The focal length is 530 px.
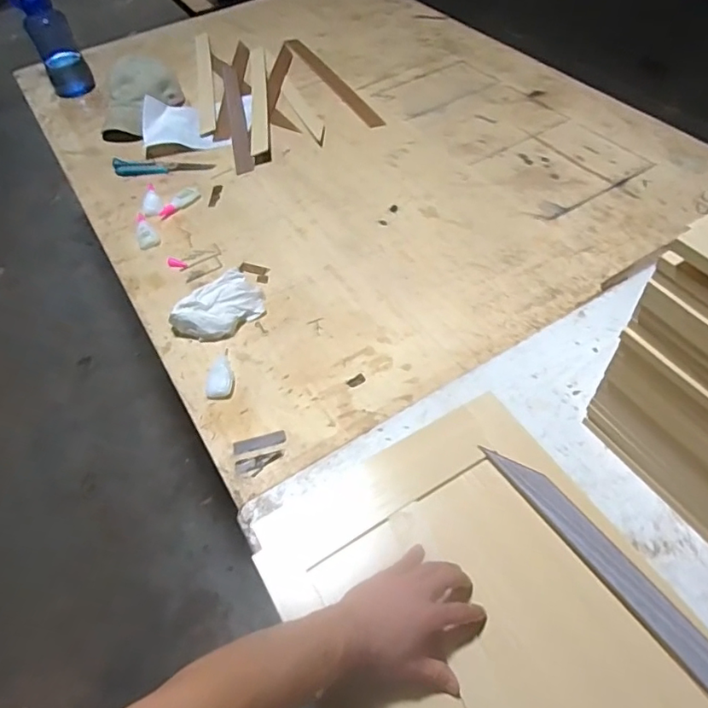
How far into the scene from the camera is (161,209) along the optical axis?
1141mm

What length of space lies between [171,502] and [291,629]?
1320 millimetres

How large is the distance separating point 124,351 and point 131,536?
0.757 m

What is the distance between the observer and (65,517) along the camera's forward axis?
1767mm

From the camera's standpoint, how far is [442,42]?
4.926 feet

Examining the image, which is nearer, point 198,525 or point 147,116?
point 147,116

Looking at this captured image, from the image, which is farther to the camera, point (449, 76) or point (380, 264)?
point (449, 76)

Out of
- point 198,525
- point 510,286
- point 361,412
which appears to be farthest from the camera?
point 198,525

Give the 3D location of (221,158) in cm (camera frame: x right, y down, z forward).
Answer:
(-31.4, -46.4, 125.4)

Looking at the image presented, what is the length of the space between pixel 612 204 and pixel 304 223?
2.030ft

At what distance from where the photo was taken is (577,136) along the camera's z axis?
115.4 centimetres

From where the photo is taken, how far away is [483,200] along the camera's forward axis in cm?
109.4

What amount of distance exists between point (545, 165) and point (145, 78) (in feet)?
3.288

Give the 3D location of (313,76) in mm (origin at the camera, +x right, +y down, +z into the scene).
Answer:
(-112, -769, 1467)

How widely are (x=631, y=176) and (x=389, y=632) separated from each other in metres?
1.020

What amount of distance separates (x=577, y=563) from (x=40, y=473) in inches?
74.78

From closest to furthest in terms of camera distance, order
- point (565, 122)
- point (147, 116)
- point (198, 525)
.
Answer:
point (565, 122) < point (147, 116) < point (198, 525)

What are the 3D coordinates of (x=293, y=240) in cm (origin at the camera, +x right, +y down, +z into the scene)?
(-12.2, -22.9, 107.4)

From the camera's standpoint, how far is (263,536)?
0.690 metres

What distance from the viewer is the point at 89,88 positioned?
152.0 centimetres

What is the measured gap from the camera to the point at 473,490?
689 mm

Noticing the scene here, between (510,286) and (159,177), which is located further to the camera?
(159,177)

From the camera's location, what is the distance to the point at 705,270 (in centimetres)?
48.4
